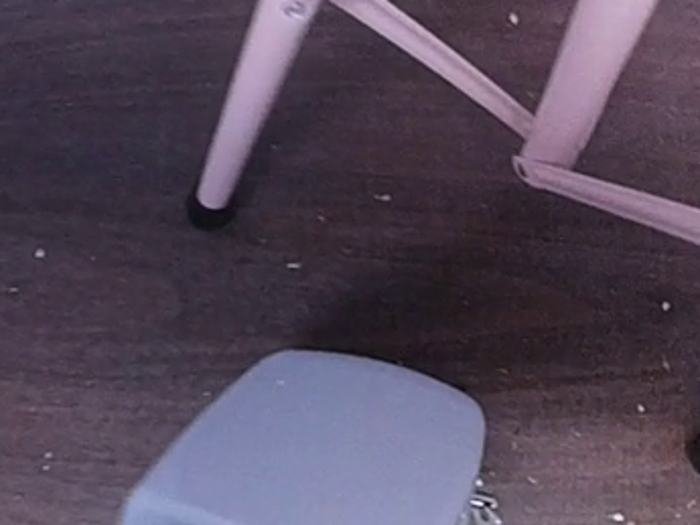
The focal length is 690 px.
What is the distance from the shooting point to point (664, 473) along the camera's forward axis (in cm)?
25.7

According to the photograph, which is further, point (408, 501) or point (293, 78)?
point (293, 78)

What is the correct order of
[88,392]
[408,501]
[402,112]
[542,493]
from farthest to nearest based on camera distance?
[402,112] > [88,392] > [542,493] > [408,501]

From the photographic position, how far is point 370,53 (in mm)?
313

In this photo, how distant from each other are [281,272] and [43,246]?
11.5 centimetres

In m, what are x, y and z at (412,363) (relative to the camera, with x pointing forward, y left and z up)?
(0.275, -0.026, -0.041)

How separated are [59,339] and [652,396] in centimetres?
25.8

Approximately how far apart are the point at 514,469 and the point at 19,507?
0.706 feet

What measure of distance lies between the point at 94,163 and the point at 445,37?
0.18 meters

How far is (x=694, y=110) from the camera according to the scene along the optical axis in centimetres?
29.7

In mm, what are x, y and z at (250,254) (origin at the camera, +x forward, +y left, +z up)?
(292, 42, 4)

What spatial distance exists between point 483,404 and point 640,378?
6.8cm

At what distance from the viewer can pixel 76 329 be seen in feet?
0.95

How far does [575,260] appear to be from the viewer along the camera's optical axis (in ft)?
0.93

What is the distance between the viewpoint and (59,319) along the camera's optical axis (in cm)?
29.0

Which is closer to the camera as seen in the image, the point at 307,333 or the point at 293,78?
the point at 307,333

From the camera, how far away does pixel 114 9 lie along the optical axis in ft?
1.09

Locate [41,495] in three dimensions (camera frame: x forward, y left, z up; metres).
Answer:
(0.270, 0.135, -0.102)

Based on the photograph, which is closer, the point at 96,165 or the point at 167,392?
the point at 167,392

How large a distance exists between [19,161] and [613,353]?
291 mm

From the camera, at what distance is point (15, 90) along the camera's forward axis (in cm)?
32.5

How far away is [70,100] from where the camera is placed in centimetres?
32.0

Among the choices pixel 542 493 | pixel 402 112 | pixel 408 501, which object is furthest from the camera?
pixel 402 112
